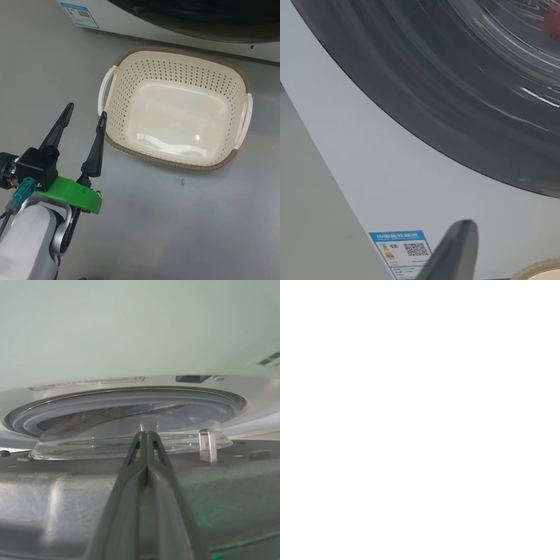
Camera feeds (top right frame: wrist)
Need depth of the spot at pixel (280, 264) from the camera. -> 62.6cm
Give an estimate of the distance between the spot at pixel (544, 279) and the spot at pixel (501, 4). -> 27.0cm
What's the distance to the spot at pixel (544, 279) from the camera position? -> 40.0cm
Which of the spot at pixel (392, 181) or the spot at pixel (455, 8) is the shorter distance from the camera? -> The spot at pixel (455, 8)
Okay, the spot at pixel (365, 187) versus the spot at pixel (501, 4): which one's closer to the camera? -> The spot at pixel (501, 4)
How far away from the viewer does the spot at pixel (489, 49) sit? -> 35.1cm
Let me check the distance from the spot at pixel (392, 181) to the spot at pixel (455, 8). -> 20.1cm
